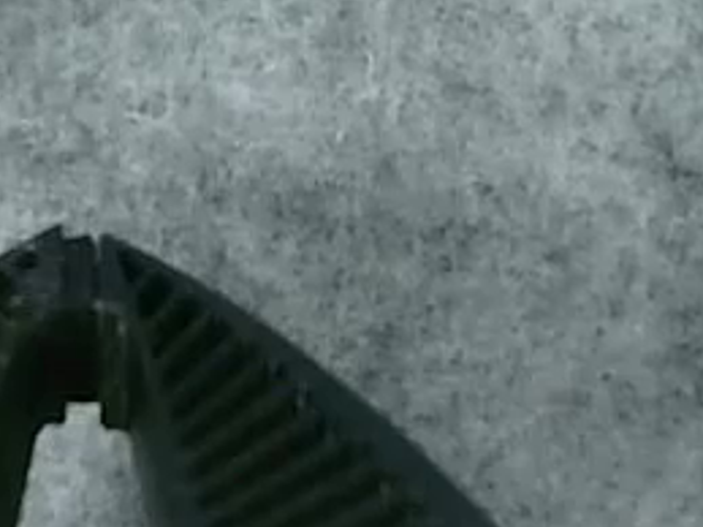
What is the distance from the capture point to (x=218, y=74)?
14.1 cm

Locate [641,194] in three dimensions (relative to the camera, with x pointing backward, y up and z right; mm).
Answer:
(-147, 8, 33)

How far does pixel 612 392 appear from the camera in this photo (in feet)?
0.484

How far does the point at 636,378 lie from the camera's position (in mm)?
148

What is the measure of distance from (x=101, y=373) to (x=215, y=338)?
0.013 metres

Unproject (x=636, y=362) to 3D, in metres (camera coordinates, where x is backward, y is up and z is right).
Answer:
(-0.148, -0.011, 0.032)

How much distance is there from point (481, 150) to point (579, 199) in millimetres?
12

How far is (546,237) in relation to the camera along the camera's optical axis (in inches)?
5.76

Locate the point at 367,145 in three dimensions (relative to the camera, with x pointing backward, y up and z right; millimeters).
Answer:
(-143, 14, 2)

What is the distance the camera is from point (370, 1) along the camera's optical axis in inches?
5.64

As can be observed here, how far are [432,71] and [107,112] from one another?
0.038 metres

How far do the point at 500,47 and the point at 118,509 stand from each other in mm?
69

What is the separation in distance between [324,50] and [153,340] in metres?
0.045

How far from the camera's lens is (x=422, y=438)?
146 millimetres

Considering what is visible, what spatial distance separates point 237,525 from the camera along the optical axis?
9.6 cm

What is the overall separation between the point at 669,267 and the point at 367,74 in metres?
0.040

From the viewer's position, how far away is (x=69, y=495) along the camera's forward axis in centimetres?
14.1

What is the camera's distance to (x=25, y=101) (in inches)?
5.46
